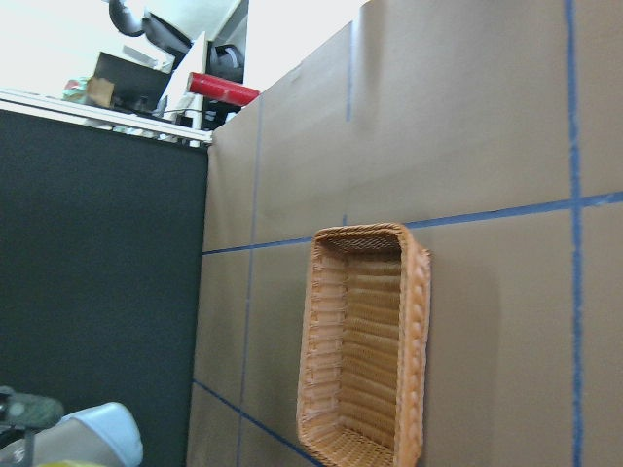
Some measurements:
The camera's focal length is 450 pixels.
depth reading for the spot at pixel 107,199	53 in
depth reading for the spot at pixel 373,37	30 in
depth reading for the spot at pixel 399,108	27 in
